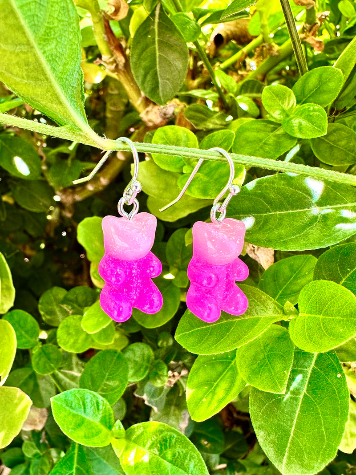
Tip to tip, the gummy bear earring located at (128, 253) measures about 35 millimeters.
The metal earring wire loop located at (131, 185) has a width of 13 millimeters.
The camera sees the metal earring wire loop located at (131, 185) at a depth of 127 millimeters.
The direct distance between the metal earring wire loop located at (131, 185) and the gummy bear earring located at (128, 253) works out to 14 millimeters.
